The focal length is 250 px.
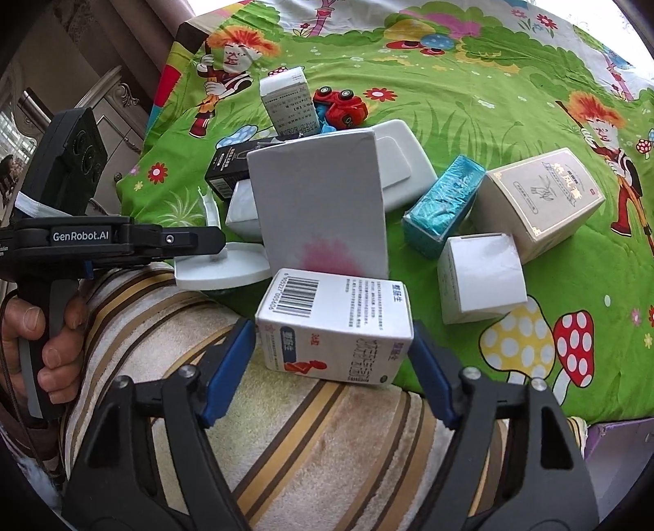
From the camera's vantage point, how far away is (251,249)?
168mm

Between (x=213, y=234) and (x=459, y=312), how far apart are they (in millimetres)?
153

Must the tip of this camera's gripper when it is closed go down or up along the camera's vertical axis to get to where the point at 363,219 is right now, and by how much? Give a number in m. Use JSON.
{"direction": "up", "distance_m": 0.053}

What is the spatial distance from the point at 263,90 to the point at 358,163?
134 millimetres

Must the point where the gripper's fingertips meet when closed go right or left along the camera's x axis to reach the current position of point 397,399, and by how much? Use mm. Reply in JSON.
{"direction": "right", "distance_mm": 34}

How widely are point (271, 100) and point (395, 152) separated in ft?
0.365

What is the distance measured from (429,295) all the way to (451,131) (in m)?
0.160

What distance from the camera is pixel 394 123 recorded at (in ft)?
0.532

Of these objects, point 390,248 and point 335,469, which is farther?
point 390,248

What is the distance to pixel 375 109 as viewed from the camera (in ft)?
0.768

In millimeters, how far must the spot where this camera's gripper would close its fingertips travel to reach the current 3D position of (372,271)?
34

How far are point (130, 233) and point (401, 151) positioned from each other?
17.7cm

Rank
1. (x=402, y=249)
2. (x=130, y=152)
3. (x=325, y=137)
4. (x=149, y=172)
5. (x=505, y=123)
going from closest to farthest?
(x=325, y=137)
(x=402, y=249)
(x=505, y=123)
(x=149, y=172)
(x=130, y=152)

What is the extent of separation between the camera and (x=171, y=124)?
282 millimetres

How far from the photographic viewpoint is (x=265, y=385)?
10.8 centimetres

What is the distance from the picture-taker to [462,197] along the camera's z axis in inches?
5.38

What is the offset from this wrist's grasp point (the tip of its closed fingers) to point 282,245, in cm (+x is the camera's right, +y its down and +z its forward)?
(-2.7, -4.1, 0.3)

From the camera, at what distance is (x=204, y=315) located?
0.144 m

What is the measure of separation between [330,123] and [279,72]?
8.96 inches

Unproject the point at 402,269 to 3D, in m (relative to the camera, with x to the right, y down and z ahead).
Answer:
(0.047, 0.010, 0.161)

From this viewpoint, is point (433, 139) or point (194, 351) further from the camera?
point (433, 139)

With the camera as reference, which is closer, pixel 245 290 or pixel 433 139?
pixel 245 290

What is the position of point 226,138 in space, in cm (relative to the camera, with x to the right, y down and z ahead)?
(-12.7, -14.0, 26.4)

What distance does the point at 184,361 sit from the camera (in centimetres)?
10.9

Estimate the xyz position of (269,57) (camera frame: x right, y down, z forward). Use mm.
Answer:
(-107, -339, 328)

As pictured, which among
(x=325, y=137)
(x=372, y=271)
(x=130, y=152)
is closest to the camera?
(x=325, y=137)

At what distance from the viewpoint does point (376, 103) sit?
239 mm
